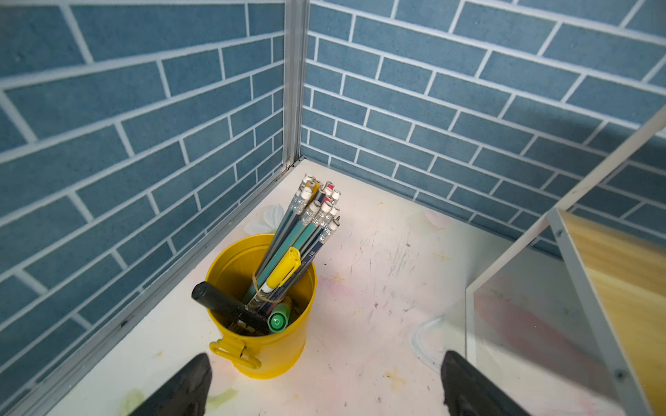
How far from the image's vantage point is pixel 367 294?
1.113 ft

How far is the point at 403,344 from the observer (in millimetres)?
299

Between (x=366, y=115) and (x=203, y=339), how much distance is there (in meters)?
0.458

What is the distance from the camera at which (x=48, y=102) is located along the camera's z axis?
18.9 cm

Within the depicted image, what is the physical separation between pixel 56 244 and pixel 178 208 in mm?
134

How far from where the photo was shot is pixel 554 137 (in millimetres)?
375

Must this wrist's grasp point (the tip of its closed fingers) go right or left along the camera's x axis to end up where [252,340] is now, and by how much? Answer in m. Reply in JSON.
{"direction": "left", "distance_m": 0.053}

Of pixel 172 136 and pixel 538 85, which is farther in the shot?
pixel 538 85

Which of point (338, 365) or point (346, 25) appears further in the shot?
point (346, 25)

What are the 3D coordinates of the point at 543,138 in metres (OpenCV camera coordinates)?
(0.359, -0.130, 0.383)

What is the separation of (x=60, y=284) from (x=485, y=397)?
1.199 ft

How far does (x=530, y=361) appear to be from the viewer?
30.8 cm

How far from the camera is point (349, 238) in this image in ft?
1.331

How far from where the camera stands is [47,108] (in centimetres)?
18.9

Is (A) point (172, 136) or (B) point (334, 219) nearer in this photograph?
(B) point (334, 219)

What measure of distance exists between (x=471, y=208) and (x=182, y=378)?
0.562 meters

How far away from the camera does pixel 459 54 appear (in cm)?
36.8

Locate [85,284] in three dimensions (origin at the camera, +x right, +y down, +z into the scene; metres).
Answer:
(-0.270, 0.065, 0.262)

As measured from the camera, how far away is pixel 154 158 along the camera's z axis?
286 mm

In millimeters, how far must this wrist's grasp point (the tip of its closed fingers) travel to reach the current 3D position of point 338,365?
205

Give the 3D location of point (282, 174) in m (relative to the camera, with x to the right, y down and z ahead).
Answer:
(-0.095, -0.101, 0.521)

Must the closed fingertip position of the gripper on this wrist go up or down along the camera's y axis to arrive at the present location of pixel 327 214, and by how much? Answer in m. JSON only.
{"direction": "up", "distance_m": 0.056}

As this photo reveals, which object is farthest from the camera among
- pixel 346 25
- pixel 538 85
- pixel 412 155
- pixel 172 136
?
pixel 412 155

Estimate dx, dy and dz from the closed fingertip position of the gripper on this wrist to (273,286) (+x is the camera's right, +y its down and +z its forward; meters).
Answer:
(-0.045, 0.002, 0.107)

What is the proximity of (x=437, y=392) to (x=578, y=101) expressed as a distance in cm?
43.1

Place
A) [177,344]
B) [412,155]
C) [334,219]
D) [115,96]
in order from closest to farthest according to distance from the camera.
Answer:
[334,219]
[115,96]
[177,344]
[412,155]

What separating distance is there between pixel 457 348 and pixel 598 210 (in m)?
0.360
